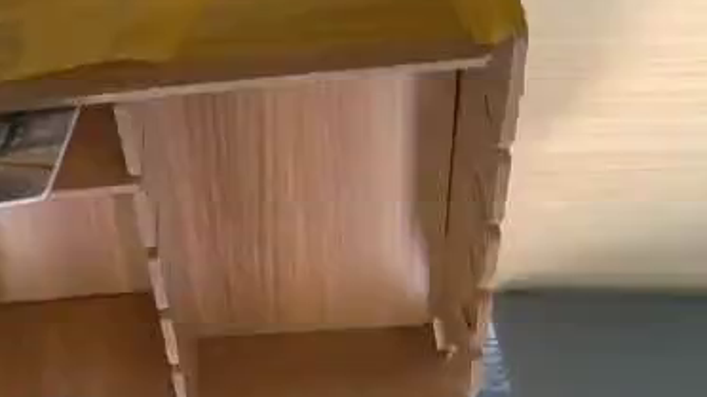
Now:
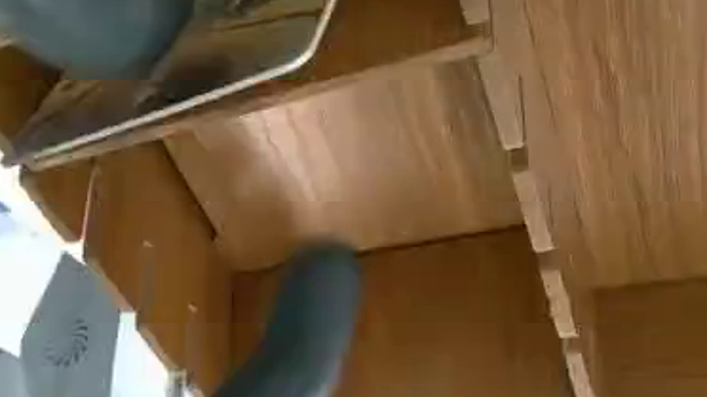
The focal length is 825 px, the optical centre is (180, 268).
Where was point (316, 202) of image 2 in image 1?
[21, 265]
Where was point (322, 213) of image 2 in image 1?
[24, 273]
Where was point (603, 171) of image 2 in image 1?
[206, 263]
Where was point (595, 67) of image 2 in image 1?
[204, 200]
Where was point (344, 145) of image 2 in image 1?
[45, 226]
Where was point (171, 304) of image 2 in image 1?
out of view
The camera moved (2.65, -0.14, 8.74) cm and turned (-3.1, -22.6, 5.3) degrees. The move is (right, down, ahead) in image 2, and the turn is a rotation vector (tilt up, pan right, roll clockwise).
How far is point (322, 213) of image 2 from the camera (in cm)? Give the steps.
In image 1: (24, 273)
Lens distortion: small
With the camera's turn undone = (24, 273) rotated by (3.1, 22.6, -5.3) degrees = (352, 227)
Disparity in x = 352 - 322 = 30 px
Pixels from centre = 352 - 180 = 172 px
Depth = (focal length * move right - pixels from centre * move ahead) / disparity = (825 * 2.65 - 172 * 8.74) / 30 = (2186.25 - 1503.28) / 30 = 682.97 / 30 = 22.8 cm
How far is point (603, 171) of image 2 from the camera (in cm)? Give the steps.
In image 1: (206, 263)
Lens distortion: small
With the camera's turn undone = (206, 263) rotated by (3.1, 22.6, -5.3) degrees = (551, 196)
Disparity in x = 551 - 603 = -52 px
Pixels from centre = 551 - 180 = 371 px
Depth = (focal length * move right - pixels from centre * move ahead) / disparity = (825 * 2.65 - 371 * 8.74) / (-52) = (2186.25 - 3242.54) / (-52) = -1056.29 / (-52) = 20.3 cm
